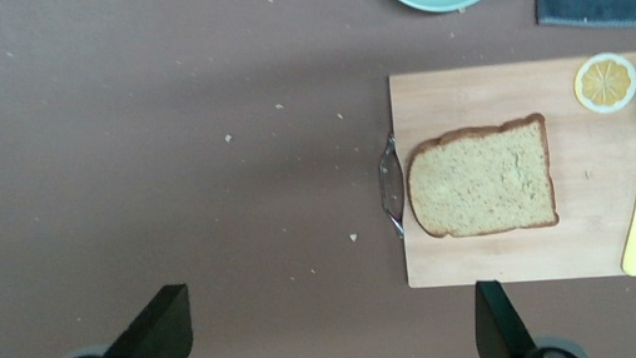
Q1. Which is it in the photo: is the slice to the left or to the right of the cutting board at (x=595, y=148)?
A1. left

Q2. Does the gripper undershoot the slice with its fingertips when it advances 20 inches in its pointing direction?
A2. No

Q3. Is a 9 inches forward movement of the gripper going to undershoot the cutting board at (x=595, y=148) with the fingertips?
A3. Yes

